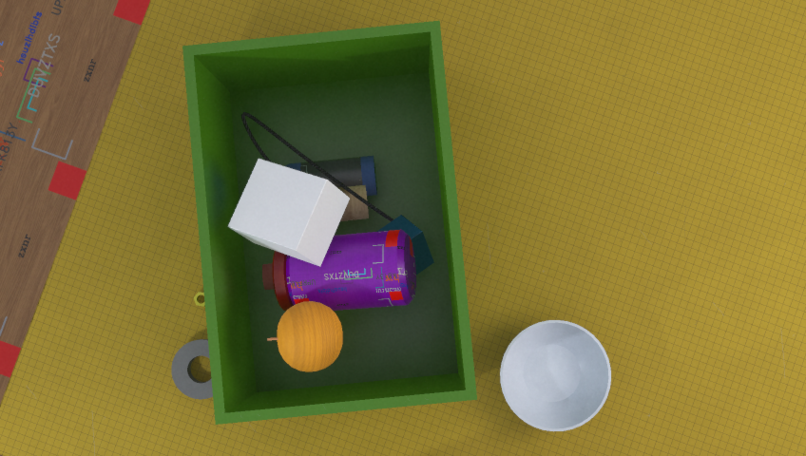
Range to the jar at pixel (351, 273)? Give it in feet. No need to be exact.
around 4 feet
nearer the camera? the box at pixel (289, 211) or the bowl at pixel (555, 375)
the box
Compute the depth of the point at (155, 224) in camera coordinates. Give it in feet. No need to be exact.
around 4 feet
Let me know the depth of the point at (295, 214). Give it in feet. No need to be exact.
around 4 feet
Would you say the point at (358, 264) lies more than 1.8 feet from where the camera is? Reply YES or NO.
YES
the depth at the point at (387, 69)? Give it in feet. No need to be exact.
around 4 feet
What distance separates the point at (320, 419) from the camera? Give it in feet. No need to be exact.
around 4 feet
